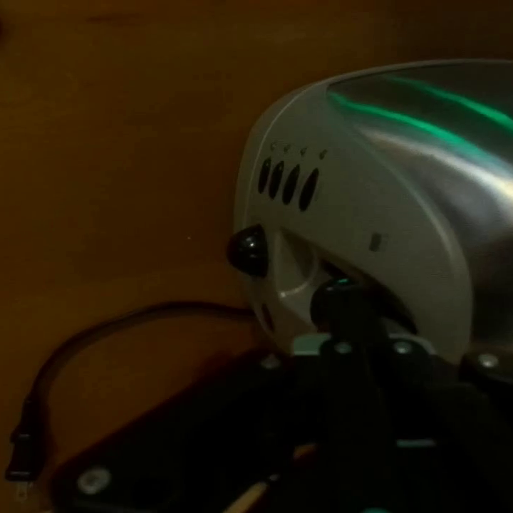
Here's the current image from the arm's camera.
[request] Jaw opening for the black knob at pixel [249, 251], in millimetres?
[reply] About 20 millimetres, judging by the image.
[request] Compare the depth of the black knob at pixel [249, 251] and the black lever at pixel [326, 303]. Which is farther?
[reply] I think the black knob.
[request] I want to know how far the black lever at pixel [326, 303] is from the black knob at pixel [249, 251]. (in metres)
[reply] It's about 0.092 metres.
